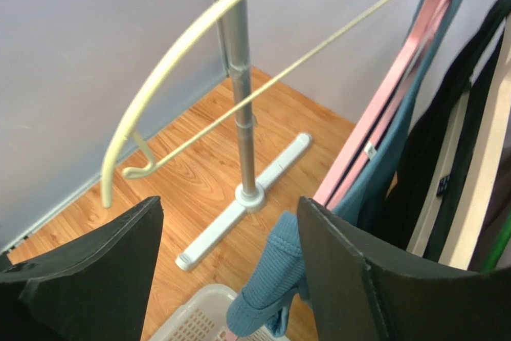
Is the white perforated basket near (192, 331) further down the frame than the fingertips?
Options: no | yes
yes
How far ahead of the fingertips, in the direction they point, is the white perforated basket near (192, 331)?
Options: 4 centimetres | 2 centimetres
4 centimetres
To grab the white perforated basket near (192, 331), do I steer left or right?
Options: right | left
left
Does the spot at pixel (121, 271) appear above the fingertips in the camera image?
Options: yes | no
no
